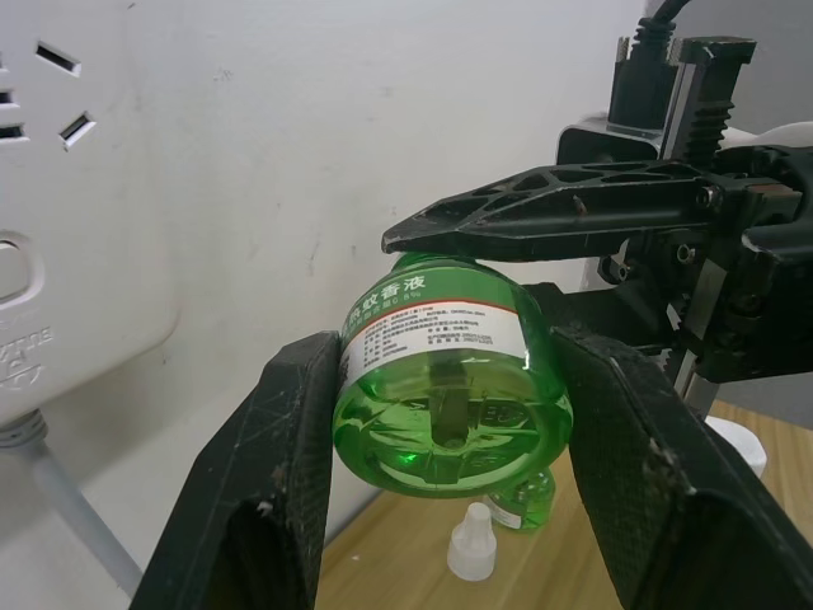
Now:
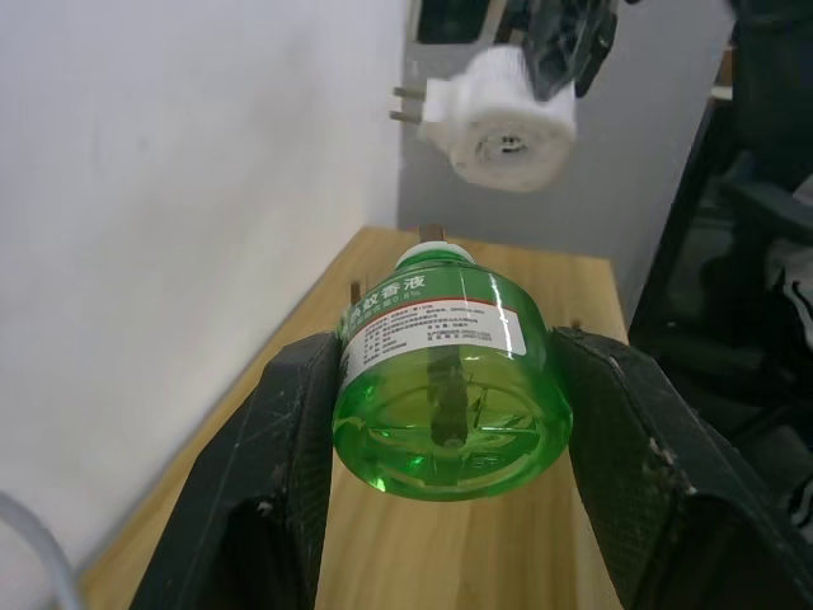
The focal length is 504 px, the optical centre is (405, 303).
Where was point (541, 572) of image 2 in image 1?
out of view
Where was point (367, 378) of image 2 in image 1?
moved
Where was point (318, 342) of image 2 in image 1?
on the gripper
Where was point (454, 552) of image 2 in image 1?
out of view
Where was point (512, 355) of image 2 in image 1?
moved
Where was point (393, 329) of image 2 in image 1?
moved
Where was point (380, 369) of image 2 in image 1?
moved
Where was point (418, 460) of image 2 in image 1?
moved
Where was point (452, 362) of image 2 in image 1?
moved
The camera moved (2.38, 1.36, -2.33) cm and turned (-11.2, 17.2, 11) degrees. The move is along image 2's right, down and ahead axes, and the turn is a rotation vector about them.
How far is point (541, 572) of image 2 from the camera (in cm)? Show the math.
In image 1: out of view, so can't triangulate
Depth by eye ≈ 30.2 cm
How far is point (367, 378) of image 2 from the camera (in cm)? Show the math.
In image 1: it moved, so can't triangulate
Depth by eye ≈ 8.2 cm
